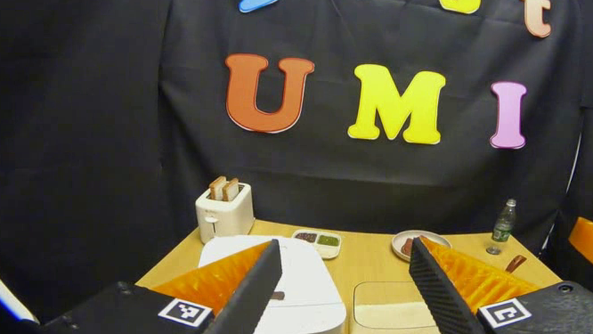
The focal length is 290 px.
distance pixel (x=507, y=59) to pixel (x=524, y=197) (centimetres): 61.2
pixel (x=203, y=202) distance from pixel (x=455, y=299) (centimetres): 72.6
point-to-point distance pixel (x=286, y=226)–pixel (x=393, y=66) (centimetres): 71.2
